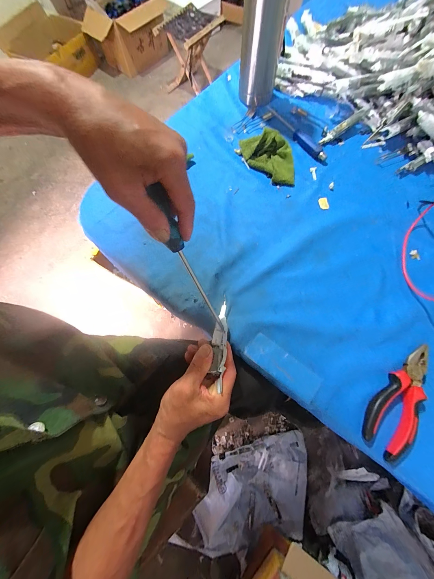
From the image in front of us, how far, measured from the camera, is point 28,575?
7.11 inches

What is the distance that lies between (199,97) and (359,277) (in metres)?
0.549

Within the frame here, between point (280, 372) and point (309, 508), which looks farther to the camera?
point (309, 508)

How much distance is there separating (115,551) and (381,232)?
576 millimetres

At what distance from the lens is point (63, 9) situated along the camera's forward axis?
154.7 cm

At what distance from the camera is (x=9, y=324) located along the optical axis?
0.952ft

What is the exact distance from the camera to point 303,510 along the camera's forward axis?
741mm

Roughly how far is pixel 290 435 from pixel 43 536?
81.5 centimetres

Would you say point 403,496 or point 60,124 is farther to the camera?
point 403,496

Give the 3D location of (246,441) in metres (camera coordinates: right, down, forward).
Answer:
(0.108, 0.563, 0.840)

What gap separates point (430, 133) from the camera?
422mm

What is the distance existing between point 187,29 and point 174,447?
191.9 cm

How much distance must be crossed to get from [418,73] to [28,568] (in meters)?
0.818

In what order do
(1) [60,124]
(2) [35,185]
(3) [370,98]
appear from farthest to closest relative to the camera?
(2) [35,185]
(3) [370,98]
(1) [60,124]

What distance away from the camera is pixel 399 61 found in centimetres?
45.6

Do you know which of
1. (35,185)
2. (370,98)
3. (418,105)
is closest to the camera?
(418,105)

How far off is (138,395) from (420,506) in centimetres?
78.5

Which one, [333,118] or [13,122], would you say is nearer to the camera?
[13,122]

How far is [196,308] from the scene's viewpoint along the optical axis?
36.3 centimetres

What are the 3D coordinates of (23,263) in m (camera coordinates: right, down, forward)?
(-0.953, -0.127, 1.118)

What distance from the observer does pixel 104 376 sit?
343 millimetres

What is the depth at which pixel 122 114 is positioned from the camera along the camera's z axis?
6.67 inches

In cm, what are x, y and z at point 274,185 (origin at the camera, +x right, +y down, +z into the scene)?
(11.3, -20.5, 44.7)
